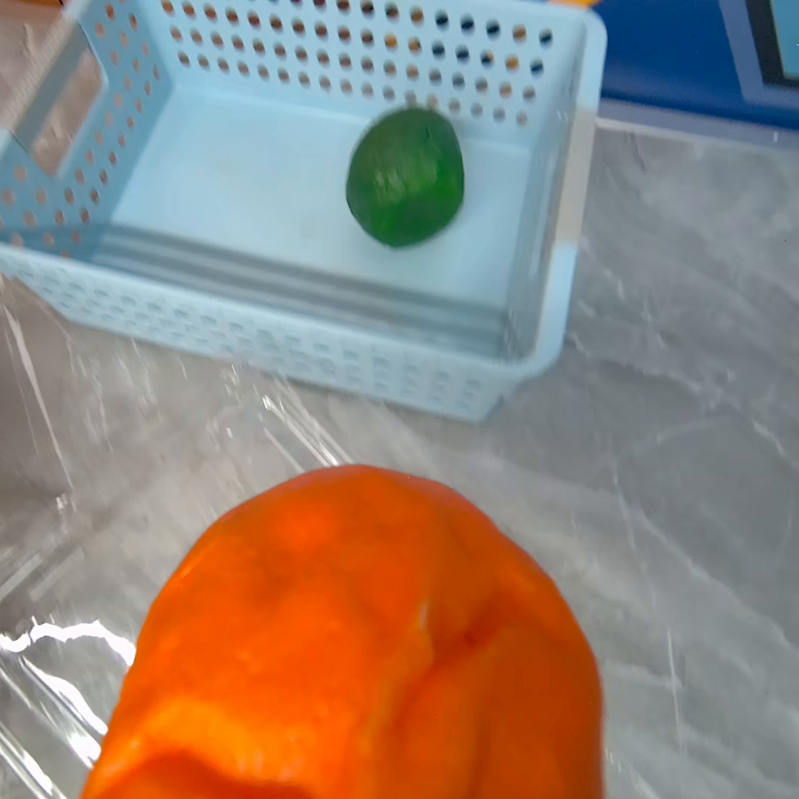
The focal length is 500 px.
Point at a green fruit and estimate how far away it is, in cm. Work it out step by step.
Position in the image: (404, 174)
Edges: (346, 197), (462, 158)
Apparent span = √((462 - 346)² + (197 - 158)²) = 122 px
Physical span ≈ 6.9 cm
Depth = focal length · physical span / apparent span = 500 · 6.9 / 122 = 28.3 cm
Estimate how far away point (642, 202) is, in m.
0.329
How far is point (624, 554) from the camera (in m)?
0.264
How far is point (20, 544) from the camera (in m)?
0.277
